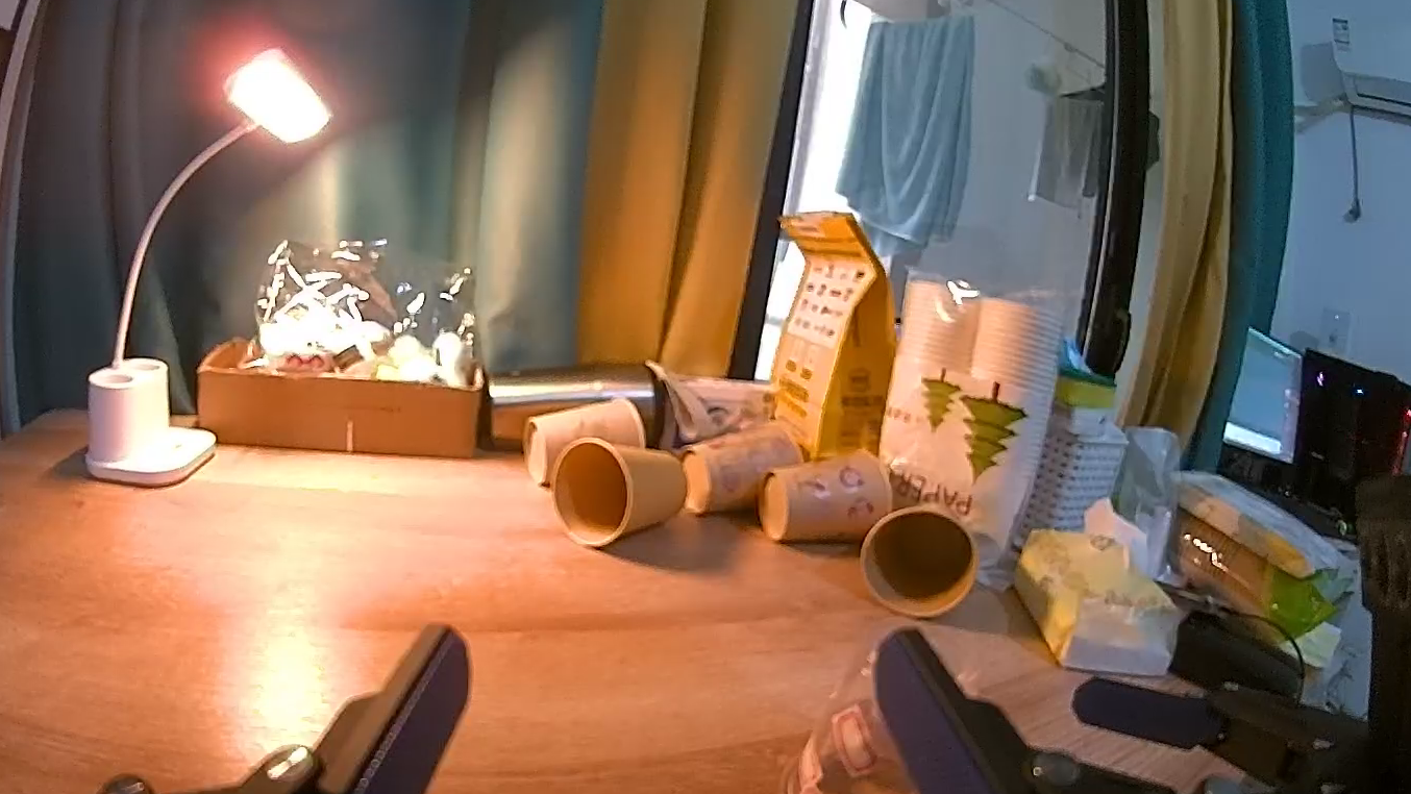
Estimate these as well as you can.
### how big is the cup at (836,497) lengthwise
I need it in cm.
About 10.3 centimetres

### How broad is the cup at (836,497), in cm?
About 6.0 centimetres

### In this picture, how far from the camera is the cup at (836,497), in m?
About 0.459 metres

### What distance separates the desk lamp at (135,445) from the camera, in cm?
About 36.4 centimetres

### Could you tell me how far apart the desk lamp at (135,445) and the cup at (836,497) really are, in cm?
About 54.0 centimetres

